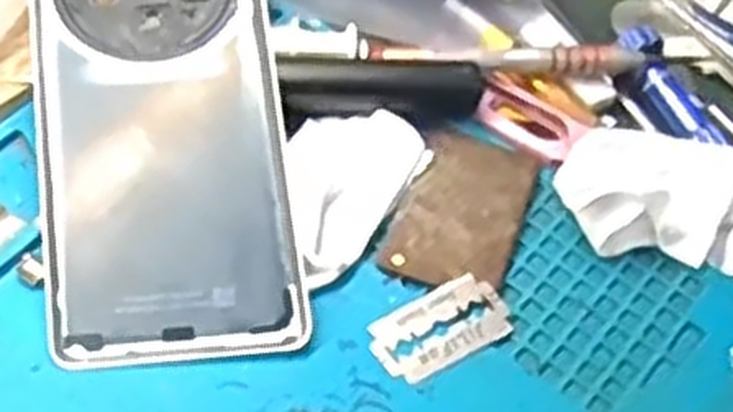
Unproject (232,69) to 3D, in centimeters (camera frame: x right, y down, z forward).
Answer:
(-4.2, -4.2, 36.3)

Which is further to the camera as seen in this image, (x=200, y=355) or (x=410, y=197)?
(x=410, y=197)

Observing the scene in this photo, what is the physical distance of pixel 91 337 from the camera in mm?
319

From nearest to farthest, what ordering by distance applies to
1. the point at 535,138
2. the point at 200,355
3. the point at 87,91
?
the point at 200,355 → the point at 87,91 → the point at 535,138

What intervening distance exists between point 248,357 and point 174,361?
2.1 cm

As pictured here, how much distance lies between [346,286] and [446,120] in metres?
0.07

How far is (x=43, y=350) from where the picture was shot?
31.5 centimetres

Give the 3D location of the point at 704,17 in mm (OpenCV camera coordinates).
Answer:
(117, -65, 435)

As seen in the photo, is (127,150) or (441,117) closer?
(127,150)

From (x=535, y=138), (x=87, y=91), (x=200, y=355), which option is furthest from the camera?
(x=535, y=138)

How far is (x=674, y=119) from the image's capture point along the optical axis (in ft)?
1.32

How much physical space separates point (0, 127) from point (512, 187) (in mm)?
164

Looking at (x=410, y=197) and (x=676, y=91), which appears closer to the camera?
(x=410, y=197)

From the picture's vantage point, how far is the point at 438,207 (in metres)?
0.37

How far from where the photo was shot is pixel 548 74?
40.3 cm

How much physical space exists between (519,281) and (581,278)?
2.0 cm

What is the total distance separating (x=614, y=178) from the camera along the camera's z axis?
14.59 inches

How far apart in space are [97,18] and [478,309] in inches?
5.91

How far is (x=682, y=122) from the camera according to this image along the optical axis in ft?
1.32

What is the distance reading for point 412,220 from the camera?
1.189 feet

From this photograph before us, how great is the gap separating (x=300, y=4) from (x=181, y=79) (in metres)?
0.07

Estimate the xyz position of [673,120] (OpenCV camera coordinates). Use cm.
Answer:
(9.9, -2.7, 40.2)

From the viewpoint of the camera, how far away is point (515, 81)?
1.333ft
